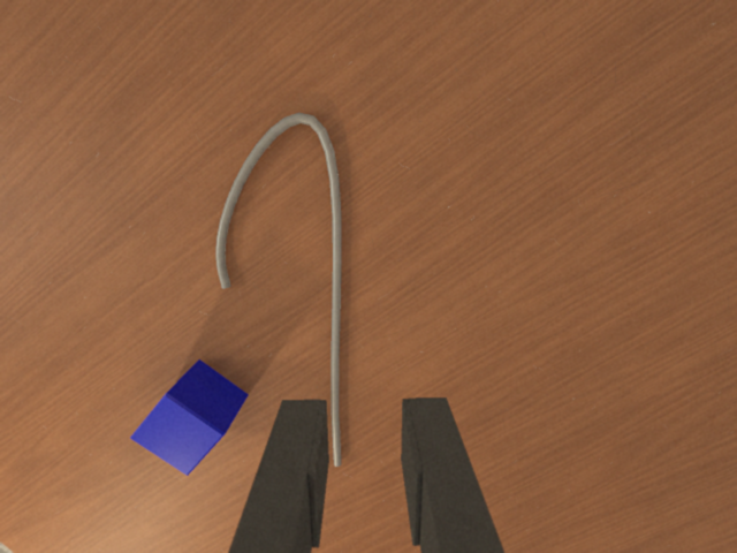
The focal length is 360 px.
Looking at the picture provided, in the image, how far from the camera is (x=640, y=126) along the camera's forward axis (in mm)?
196

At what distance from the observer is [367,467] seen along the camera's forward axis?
10.36 inches

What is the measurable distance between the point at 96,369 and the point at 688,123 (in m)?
0.391

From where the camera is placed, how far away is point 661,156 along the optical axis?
0.199 metres

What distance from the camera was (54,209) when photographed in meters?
0.218

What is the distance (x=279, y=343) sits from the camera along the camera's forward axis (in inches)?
9.37

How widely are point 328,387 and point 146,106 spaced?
0.201 metres

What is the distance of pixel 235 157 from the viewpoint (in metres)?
0.206

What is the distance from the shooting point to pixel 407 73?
0.192 m

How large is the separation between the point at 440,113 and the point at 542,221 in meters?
0.086

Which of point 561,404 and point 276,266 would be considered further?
point 561,404

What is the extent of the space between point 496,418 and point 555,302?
90 mm

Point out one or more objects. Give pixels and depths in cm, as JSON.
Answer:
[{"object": "cube", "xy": [191, 417], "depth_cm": 20.7}]

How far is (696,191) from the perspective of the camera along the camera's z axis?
8.03 inches

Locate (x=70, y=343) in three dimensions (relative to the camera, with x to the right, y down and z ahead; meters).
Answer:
(-0.200, 0.045, 0.243)

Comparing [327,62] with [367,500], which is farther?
[367,500]

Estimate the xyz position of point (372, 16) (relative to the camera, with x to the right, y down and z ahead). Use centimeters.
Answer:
(0.2, -13.3, 18.5)

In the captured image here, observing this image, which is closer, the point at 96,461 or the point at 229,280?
the point at 229,280
